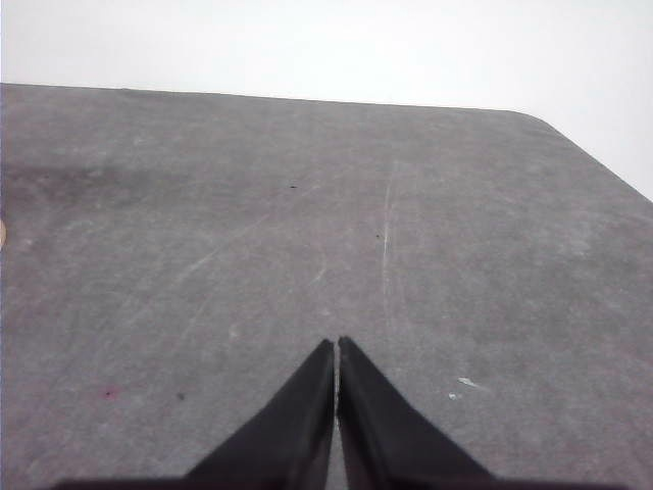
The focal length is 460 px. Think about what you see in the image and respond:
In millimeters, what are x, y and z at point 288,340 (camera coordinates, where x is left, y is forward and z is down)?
(29, 279, 59)

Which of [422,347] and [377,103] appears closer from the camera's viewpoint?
[422,347]

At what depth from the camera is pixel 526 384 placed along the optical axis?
26.6cm

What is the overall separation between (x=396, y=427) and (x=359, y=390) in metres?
0.015

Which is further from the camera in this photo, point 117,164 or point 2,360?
point 117,164

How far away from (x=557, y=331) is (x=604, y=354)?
29 millimetres

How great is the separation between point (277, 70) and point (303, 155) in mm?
214

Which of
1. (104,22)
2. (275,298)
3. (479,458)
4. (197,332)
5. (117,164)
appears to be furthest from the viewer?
(104,22)

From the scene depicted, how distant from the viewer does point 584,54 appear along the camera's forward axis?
0.669 meters

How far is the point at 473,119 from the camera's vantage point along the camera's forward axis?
2.225 ft

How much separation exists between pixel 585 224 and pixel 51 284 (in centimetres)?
44.2

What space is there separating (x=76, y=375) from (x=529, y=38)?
0.681m

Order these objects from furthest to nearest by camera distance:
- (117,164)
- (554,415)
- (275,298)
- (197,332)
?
1. (117,164)
2. (275,298)
3. (197,332)
4. (554,415)

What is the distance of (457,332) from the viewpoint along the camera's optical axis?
0.297 meters

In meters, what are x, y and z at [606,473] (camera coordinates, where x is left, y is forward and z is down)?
(-0.131, 0.223, 0.111)

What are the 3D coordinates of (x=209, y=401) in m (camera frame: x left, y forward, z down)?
(0.065, 0.240, 0.082)

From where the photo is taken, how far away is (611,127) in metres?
0.730

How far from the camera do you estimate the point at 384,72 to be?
67.2cm

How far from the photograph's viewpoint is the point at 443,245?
38.4 centimetres

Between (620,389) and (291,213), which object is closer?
(620,389)

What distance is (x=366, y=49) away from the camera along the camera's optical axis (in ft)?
2.142

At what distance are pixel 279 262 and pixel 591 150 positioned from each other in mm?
633

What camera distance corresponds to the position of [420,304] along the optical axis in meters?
0.317
